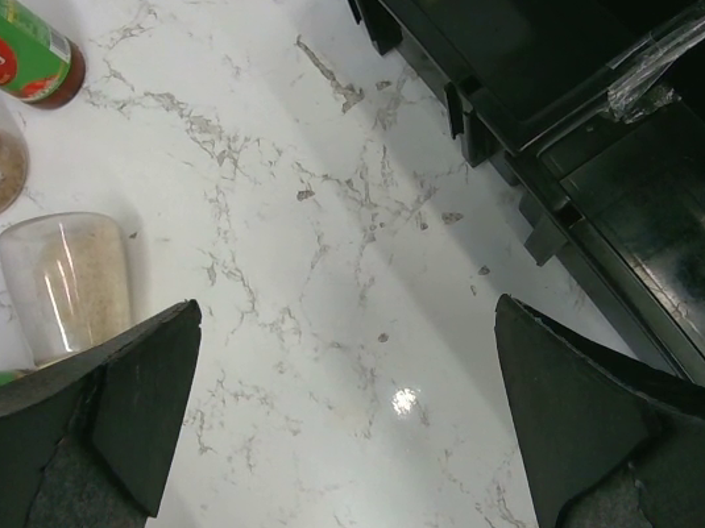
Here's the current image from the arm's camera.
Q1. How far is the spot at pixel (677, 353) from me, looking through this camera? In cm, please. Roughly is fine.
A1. 17 cm

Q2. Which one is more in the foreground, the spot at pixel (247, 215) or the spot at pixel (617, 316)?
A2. the spot at pixel (617, 316)

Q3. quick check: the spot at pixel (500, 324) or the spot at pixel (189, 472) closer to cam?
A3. the spot at pixel (500, 324)

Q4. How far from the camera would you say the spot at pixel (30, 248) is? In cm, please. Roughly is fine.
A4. 27 cm

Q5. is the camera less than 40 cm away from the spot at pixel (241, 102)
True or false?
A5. true

